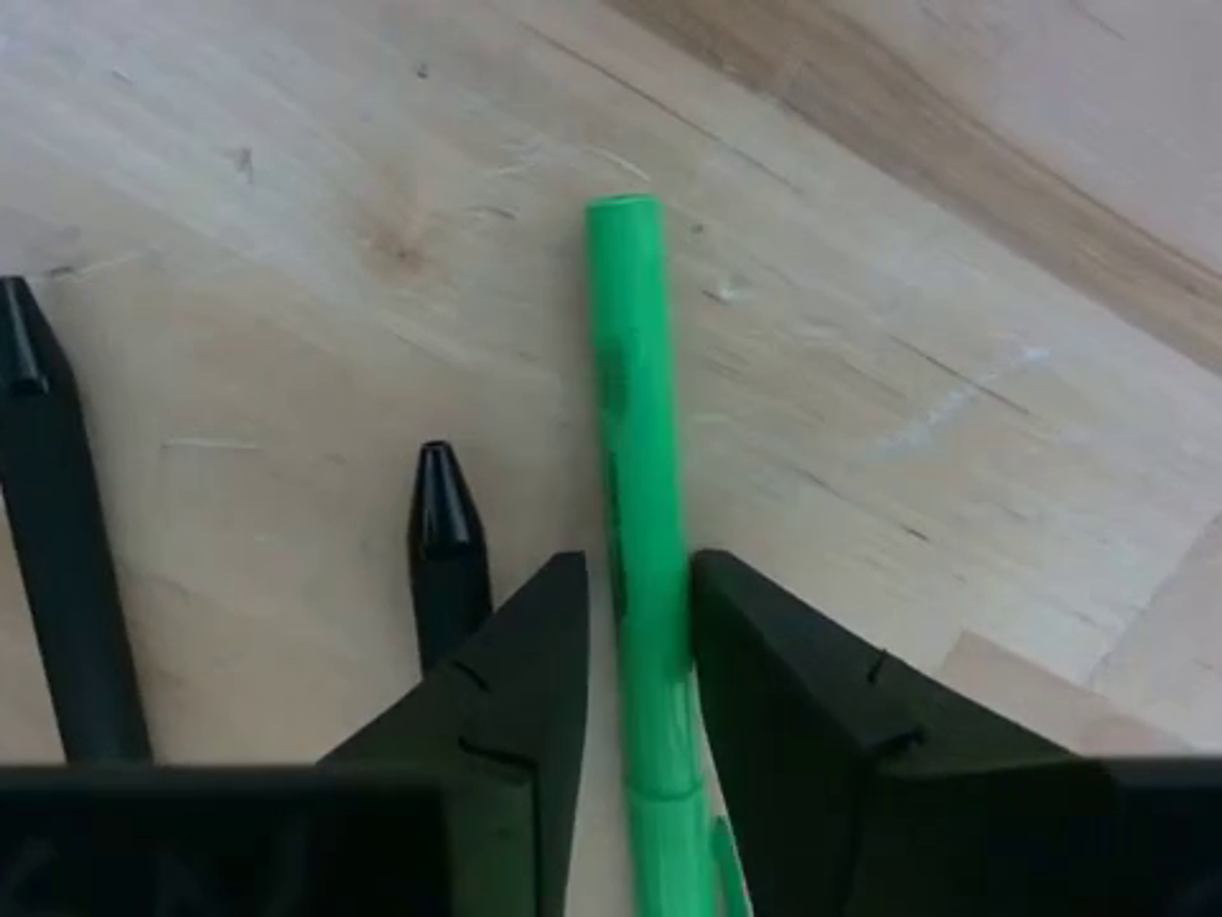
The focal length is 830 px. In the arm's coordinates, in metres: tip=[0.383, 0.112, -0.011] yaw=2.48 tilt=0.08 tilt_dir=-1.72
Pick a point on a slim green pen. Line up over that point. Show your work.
Slim green pen: pixel (630, 411)
Where the gripper would land: (651, 598)
Gap right in the picture ~ -0.003 m
Gap up in the picture ~ 0.025 m
Picture right, in the arm's axes = (cos(yaw), sin(yaw)) = (cos(2.48), sin(2.48)) = (-0.789, 0.614)
Picture up, in the arm's axes = (-sin(yaw), cos(yaw)) = (-0.614, -0.789)
Move = gap right * picture right + gap up * picture up = -0.003 * (-0.789, 0.614) + 0.025 * (-0.614, -0.789) = (-0.013, -0.022) m
Goal = tip + move = (0.383, 0.112) + (-0.013, -0.022) = (0.370, 0.090) m
Distance to move = sqrt((-0.013)**2 + (-0.022)**2) = 0.026 m
Lined up to begin with (within 0.02 m)? 0.026 >= 0.02, so no
